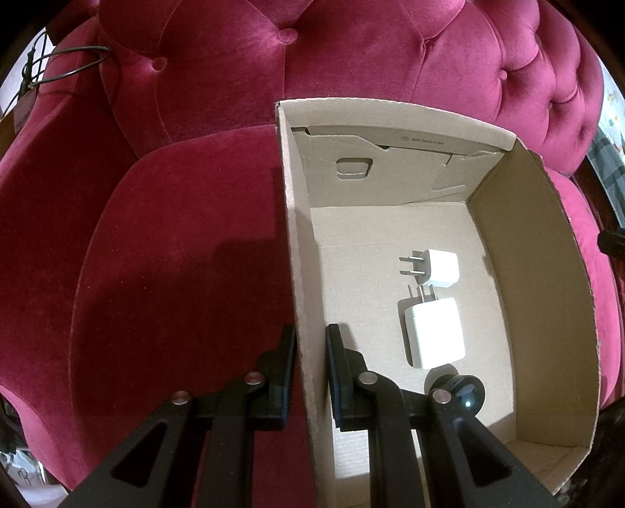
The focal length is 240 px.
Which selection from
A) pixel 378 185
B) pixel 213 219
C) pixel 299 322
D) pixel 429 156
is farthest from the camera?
pixel 213 219

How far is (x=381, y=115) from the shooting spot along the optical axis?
13.1 cm

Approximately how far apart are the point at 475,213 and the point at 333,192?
16.9cm

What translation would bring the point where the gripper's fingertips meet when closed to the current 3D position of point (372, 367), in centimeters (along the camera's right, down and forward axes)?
(5.1, 4.1, 3.9)

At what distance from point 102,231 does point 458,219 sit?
1.411ft

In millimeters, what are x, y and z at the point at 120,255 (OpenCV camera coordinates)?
(-208, -16, 208)

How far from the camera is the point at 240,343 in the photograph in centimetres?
17.5

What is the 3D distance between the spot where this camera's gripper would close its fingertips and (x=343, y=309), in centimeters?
6.4

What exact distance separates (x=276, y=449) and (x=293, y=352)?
114 millimetres

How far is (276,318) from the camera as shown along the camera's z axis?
183mm

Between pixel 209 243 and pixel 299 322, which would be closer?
pixel 299 322

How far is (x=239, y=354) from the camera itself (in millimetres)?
171

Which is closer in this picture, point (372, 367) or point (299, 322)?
point (299, 322)

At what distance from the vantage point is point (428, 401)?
65 mm

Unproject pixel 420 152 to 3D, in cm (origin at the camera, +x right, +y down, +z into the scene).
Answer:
(9.2, -9.5, 16.3)

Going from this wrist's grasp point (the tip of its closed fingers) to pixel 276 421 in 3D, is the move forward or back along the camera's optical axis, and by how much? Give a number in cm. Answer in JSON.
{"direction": "back", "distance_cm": 6.7}

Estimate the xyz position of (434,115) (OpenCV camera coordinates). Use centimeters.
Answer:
(9.1, -11.0, 12.7)

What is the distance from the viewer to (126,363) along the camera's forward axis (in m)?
0.162

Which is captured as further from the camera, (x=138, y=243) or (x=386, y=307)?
(x=138, y=243)

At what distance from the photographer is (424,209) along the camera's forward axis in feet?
0.738

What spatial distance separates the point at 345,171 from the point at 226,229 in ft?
0.397

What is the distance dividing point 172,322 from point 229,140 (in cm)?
24.5

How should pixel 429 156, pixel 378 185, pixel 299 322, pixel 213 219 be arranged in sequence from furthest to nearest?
pixel 213 219 > pixel 378 185 > pixel 429 156 > pixel 299 322

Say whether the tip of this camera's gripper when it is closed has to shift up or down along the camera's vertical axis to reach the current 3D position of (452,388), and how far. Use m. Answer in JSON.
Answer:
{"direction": "down", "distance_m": 0.052}

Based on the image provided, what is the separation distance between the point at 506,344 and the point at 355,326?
0.541ft

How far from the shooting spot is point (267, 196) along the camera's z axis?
0.234 meters

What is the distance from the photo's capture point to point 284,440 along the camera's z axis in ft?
0.476
